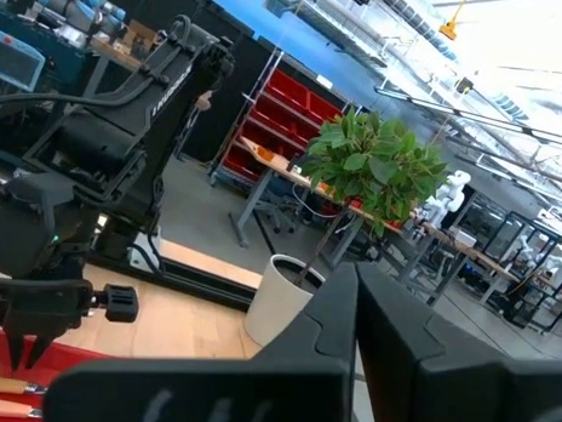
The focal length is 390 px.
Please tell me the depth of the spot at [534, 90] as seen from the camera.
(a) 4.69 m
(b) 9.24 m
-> a
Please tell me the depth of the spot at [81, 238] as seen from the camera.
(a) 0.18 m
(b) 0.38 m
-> b
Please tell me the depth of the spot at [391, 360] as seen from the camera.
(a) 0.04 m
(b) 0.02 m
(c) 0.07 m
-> c
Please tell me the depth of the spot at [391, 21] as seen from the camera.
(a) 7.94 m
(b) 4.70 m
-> b
